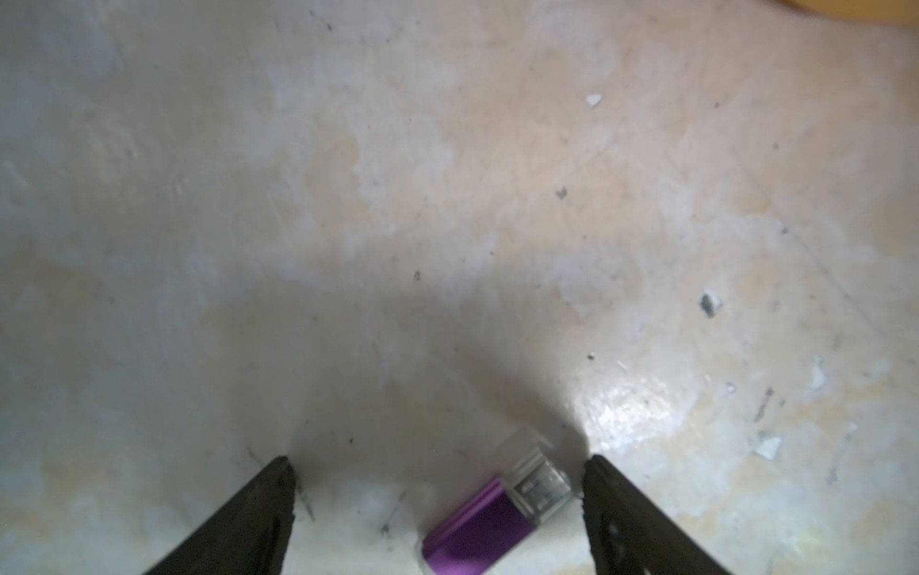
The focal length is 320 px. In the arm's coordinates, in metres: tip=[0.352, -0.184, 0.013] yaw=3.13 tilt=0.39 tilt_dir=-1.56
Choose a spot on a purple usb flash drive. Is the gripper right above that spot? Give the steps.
Purple usb flash drive: pixel (502, 513)
Where the gripper would land: (450, 469)
Error right in the image: about 0.015 m
Error up in the image: about -0.009 m
Image right, in the arm's axes = (cos(yaw), sin(yaw)) = (cos(3.13), sin(3.13)) = (-1.000, 0.012)
Image up, in the arm's axes = (-sin(yaw), cos(yaw)) = (-0.012, -1.000)
Move = error right * image right + error up * image up = 0.015 * (-1.000, 0.012) + (-0.009) * (-0.012, -1.000) = (-0.015, 0.009) m
Goal = tip + move = (0.352, -0.184) + (-0.015, 0.009) = (0.337, -0.175) m
Length of the move = sqrt((-0.015)^2 + 0.009^2) = 0.017 m
Lined up (within 0.02 m)? 0.017 < 0.02, so yes
